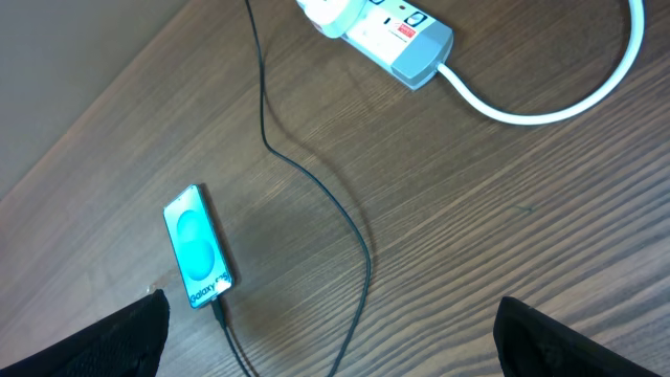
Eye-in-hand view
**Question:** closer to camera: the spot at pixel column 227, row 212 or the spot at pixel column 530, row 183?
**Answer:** The spot at pixel column 530, row 183

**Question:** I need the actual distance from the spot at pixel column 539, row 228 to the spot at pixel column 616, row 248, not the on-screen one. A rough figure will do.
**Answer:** 5 cm

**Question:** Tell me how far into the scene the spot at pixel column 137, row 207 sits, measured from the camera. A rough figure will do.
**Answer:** 50 cm

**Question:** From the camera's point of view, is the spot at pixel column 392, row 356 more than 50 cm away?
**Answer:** No

